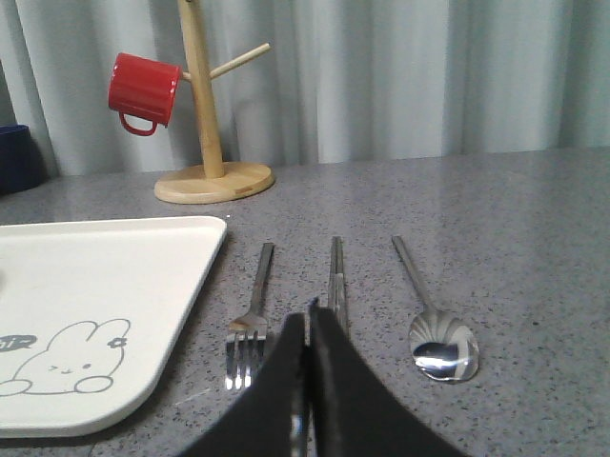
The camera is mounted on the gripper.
By how much should the gripper move forward to bring its tips level with the spoon near (x=443, y=345) in cm? 12.1
Along the approach direction, how far is the white plate near (x=98, y=294) past the fingertips in cm? 21.2
Sighting down the gripper, is the spoon near (x=443, y=345) within 5 centimetres of that line? Reply YES or NO. NO
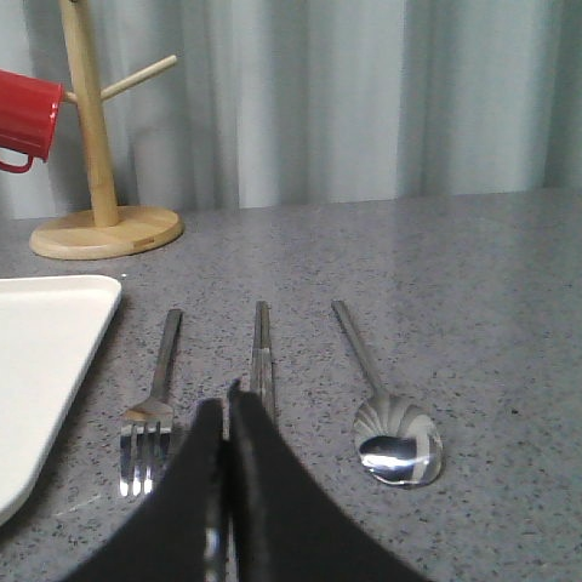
By how much should the gripper move forward to bring its tips level with the fork near (x=146, y=427) in cm? 12.9
Along the approach direction, how far is the spoon near (x=399, y=445) past the fingertips in cm? 11.8
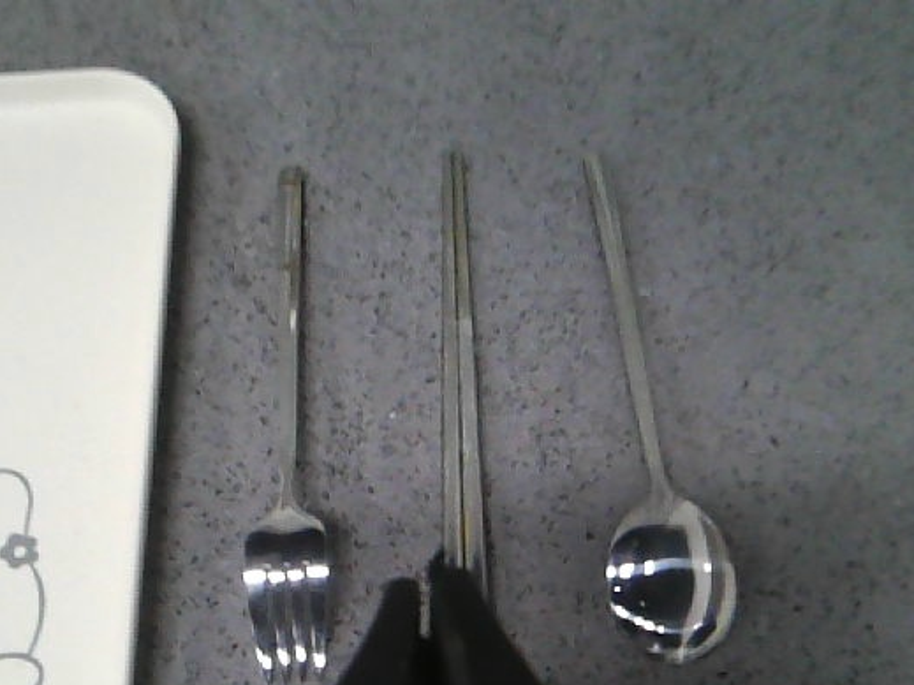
By how much should the gripper move forward to bring its tips level with the fork near (x=286, y=573) in cm? 11.8
Along the approach direction, how far is the white plate near (x=16, y=192) past the fingertips in cm? 23.0
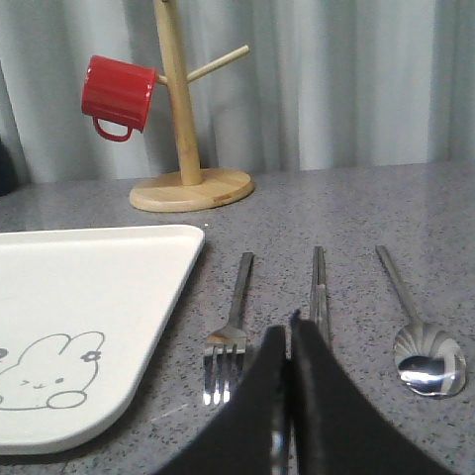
By how much should the gripper move forward to bring its tips level with the fork near (x=225, y=343) in cm? 13.4
Along the approach direction, how far is the white plate near (x=71, y=306) past the fingertips in cm? 21.3
